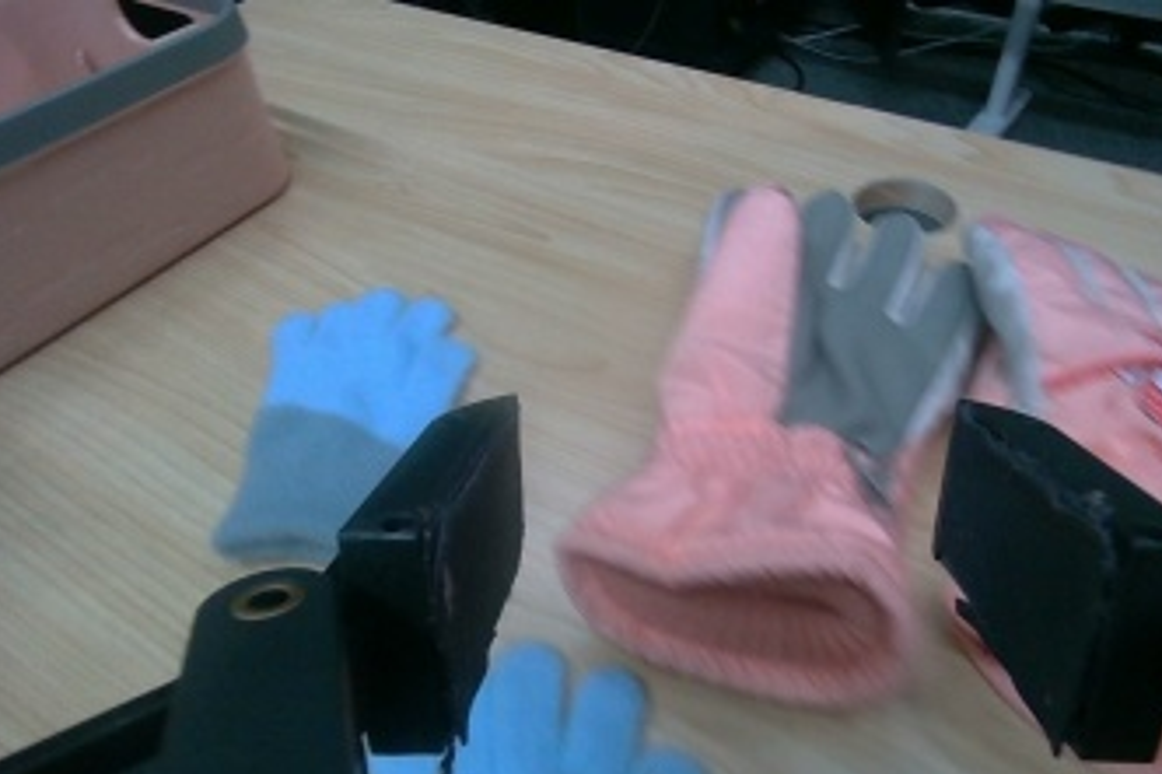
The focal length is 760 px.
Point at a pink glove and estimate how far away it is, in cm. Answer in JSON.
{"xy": [733, 565], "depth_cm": 18.8}
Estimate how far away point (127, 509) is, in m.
0.27
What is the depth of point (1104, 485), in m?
0.07
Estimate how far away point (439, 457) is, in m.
0.08
